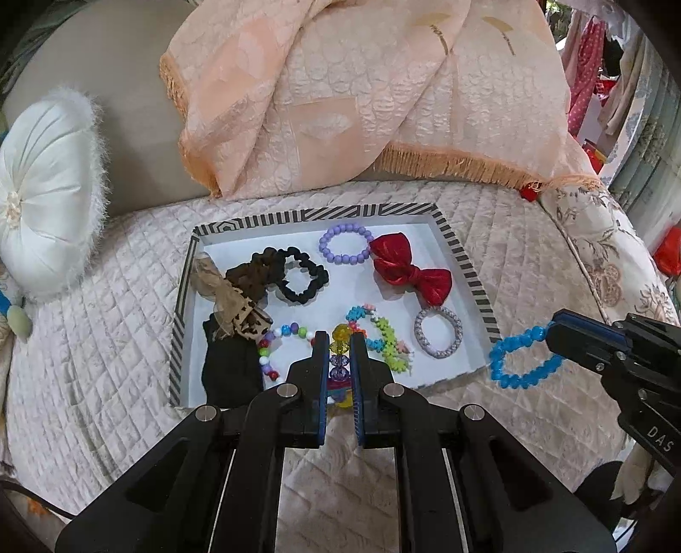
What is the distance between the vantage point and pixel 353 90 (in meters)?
0.290

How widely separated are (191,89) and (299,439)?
0.413 metres

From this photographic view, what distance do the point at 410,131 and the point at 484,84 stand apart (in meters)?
0.166

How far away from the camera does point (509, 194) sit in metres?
0.444

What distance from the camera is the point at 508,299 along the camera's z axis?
0.293 metres

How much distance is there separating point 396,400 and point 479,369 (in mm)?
197

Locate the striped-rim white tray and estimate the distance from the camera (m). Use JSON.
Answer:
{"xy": [463, 264], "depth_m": 0.288}

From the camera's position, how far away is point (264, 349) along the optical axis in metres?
0.245

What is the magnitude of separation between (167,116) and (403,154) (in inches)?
15.31

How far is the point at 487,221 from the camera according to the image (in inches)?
14.75

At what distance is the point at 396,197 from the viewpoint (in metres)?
0.398

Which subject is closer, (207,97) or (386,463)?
(386,463)

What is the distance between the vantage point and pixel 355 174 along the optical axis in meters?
0.386

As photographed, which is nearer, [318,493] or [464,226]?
[318,493]

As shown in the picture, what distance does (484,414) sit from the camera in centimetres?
6.2

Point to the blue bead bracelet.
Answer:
(521,362)

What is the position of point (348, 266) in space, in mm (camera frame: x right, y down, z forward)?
(14, -15, 312)

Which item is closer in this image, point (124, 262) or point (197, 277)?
point (197, 277)

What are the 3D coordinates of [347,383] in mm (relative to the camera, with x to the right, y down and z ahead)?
(5, 48, 115)
